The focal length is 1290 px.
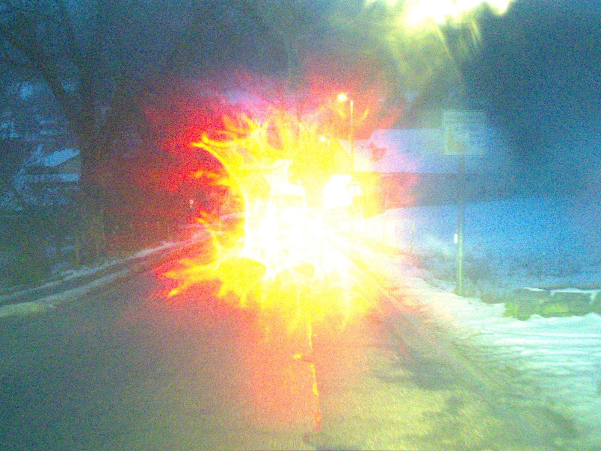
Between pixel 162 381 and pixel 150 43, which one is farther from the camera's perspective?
pixel 150 43

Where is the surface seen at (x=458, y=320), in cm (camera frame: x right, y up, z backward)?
(200, -119, -1621)

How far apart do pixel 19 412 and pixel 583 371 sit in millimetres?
4996

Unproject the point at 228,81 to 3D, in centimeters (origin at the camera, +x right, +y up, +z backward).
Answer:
(-291, 577, -5195)

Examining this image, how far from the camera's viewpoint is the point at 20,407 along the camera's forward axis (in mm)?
9842

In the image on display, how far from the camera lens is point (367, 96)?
236 ft

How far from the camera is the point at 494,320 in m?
15.7

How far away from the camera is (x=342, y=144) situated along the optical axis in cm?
7227

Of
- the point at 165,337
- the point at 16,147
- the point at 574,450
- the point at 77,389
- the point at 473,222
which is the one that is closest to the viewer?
the point at 574,450

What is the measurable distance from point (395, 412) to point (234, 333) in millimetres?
6185

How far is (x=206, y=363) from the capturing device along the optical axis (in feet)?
40.5

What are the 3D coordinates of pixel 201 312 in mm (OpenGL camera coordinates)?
(-1390, -1211, -18159)

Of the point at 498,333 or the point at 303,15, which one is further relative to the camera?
the point at 303,15

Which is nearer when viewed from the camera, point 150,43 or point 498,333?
point 498,333

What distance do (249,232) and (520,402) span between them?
24187mm

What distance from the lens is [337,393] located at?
33.6ft

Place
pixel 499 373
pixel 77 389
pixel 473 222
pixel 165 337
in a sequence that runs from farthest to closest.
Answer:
pixel 473 222 → pixel 165 337 → pixel 499 373 → pixel 77 389

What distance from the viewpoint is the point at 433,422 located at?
904 cm

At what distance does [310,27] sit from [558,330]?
3244 cm

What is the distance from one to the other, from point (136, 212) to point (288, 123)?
56.7ft

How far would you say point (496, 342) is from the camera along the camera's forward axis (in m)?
13.9

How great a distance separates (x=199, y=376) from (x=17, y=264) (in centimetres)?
2666

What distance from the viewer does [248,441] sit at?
27.0ft
